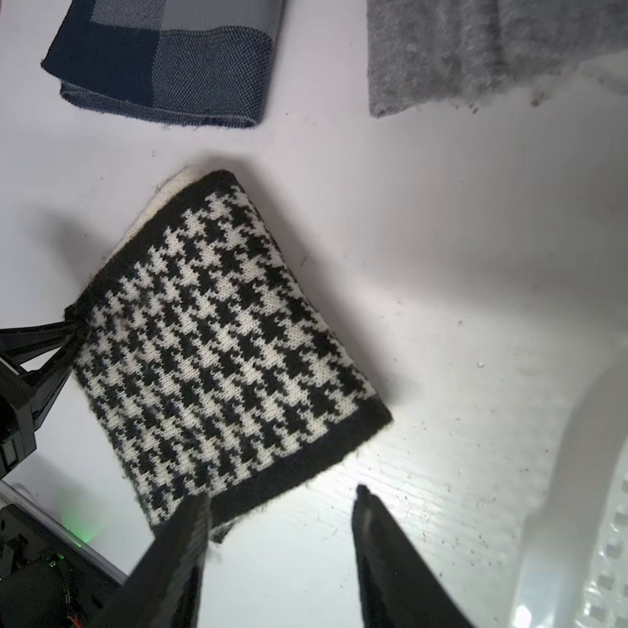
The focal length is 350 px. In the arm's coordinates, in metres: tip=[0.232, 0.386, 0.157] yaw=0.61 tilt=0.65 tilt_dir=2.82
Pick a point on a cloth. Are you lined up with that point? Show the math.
Cloth: pixel (172, 62)
Going straight down, the gripper lands at: (361, 416)
Offset right in the picture ≈ -0.149 m
Offset up in the picture ≈ 0.244 m
Picture right, in the arm's axes = (cos(yaw), sin(yaw)) = (cos(0.61), sin(0.61)) = (0.820, 0.573)
Picture up, in the arm's axes = (-sin(yaw), cos(yaw)) = (-0.573, 0.820)
Move = offset right × picture right + offset up × picture up = -0.149 × (0.820, 0.573) + 0.244 × (-0.573, 0.820) = (-0.262, 0.115) m
Goal = tip + move = (0.232, 0.386) + (-0.262, 0.115) = (-0.030, 0.501) m
Distance to move = √((-0.262)² + 0.115²) = 0.286 m
Lined up (within 0.02 m)? 0.286 ≥ 0.02, so no
